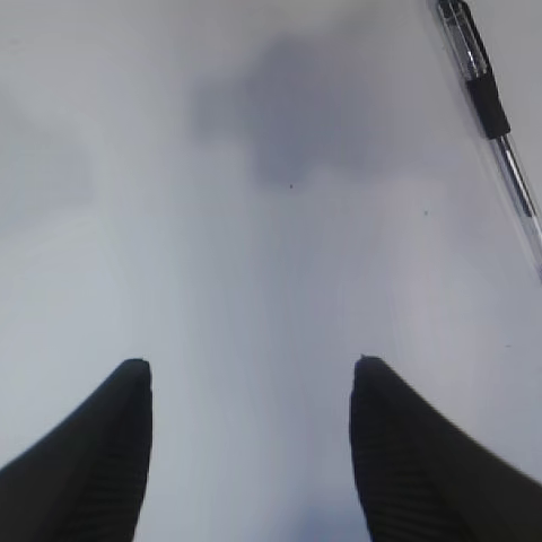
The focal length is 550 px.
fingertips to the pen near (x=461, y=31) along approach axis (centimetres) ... 17.3
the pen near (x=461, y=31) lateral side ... right
